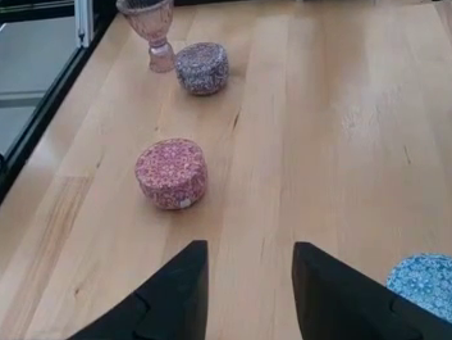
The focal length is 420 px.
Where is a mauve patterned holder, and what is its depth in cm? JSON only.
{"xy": [170, 166], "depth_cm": 36.1}
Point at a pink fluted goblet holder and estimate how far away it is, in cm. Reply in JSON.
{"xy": [145, 3], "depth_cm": 51.1}
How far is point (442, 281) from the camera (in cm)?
25.3
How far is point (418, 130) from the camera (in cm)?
39.7
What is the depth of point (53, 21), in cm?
70.1
